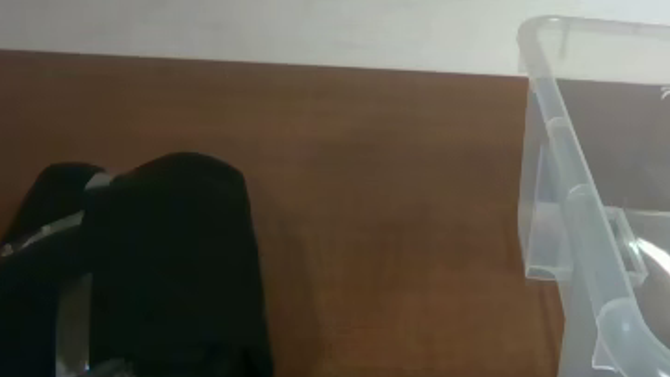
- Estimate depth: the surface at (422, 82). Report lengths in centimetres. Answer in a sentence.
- The surface at (422, 82) lies at roughly 59.3 cm from the camera.
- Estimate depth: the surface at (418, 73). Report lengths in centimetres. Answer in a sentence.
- The surface at (418, 73) lies at roughly 61.1 cm from the camera.
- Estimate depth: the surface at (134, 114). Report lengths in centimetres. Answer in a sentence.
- The surface at (134, 114) lies at roughly 53.7 cm from the camera.
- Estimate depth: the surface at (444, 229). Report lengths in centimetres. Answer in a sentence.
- The surface at (444, 229) lies at roughly 39.7 cm from the camera.
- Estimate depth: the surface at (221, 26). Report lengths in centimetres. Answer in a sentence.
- The surface at (221, 26) lies at roughly 61.8 cm from the camera.
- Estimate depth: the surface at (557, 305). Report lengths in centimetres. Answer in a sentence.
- The surface at (557, 305) lies at roughly 33.5 cm from the camera.
